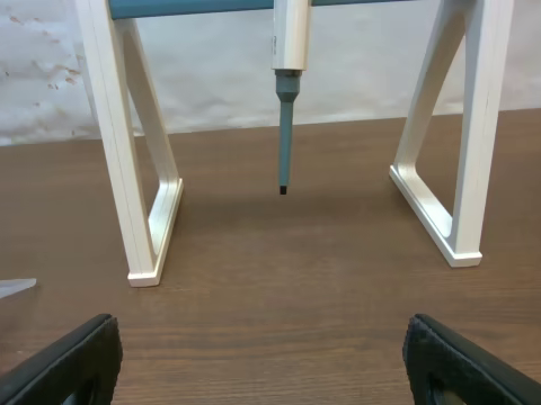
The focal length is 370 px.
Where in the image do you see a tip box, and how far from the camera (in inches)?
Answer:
I can't answer that: there isn't a tip box in the photo.
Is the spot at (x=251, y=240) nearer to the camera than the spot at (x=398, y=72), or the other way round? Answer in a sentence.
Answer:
That's the spot at (x=251, y=240).
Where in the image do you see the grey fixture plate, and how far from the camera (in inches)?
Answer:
There isn't a grey fixture plate in this view.
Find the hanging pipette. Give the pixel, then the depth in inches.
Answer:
(x=291, y=45), 9 inches
